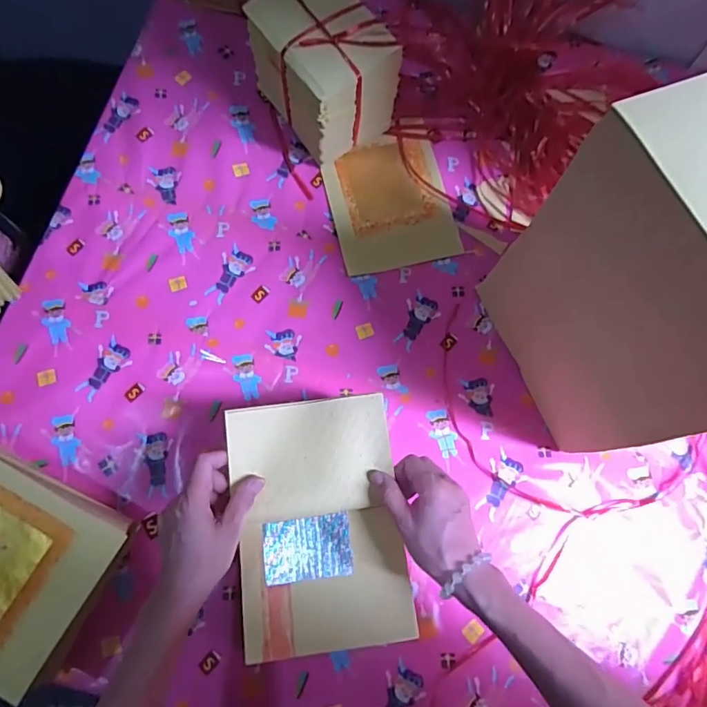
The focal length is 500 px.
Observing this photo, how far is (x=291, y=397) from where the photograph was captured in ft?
1.993

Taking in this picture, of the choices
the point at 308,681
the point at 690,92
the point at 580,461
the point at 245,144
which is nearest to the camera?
the point at 690,92

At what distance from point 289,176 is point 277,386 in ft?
0.958

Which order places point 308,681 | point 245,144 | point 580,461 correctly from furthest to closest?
point 245,144
point 580,461
point 308,681

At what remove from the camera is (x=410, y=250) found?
0.661 metres

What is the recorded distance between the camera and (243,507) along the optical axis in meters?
0.465

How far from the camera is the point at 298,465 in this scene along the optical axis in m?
0.489

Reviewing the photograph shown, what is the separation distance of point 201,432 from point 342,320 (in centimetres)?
22.0

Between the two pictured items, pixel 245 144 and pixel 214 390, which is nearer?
pixel 214 390

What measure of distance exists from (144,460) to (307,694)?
311 millimetres

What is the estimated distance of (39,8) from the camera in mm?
1114

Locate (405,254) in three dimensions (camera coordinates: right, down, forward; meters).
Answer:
(0.069, -0.131, 0.658)

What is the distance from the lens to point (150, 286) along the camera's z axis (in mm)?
634

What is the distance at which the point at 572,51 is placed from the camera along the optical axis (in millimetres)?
741

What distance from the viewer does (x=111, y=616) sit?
0.538 metres

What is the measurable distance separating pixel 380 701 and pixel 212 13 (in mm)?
912

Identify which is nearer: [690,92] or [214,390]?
[690,92]

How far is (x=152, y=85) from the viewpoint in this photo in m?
0.697

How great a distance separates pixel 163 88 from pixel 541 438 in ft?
2.267

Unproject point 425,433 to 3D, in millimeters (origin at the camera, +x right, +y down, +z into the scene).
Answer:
(87, 97, 601)

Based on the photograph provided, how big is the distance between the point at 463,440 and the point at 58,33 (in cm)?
131.1

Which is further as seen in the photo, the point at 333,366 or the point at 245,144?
the point at 245,144

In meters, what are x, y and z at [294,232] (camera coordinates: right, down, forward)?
(-0.079, -0.162, 0.664)
